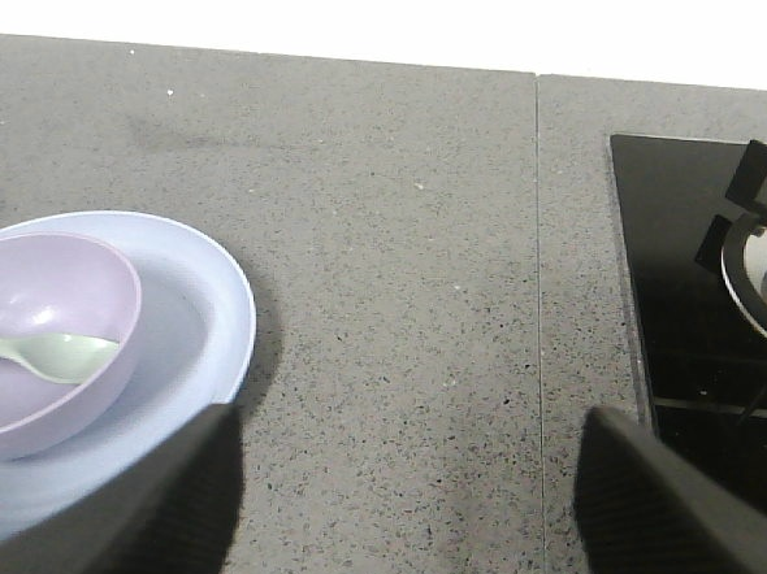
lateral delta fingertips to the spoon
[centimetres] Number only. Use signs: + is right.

-19.2

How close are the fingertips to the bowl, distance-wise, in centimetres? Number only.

34.3

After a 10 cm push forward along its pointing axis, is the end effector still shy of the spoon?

Yes

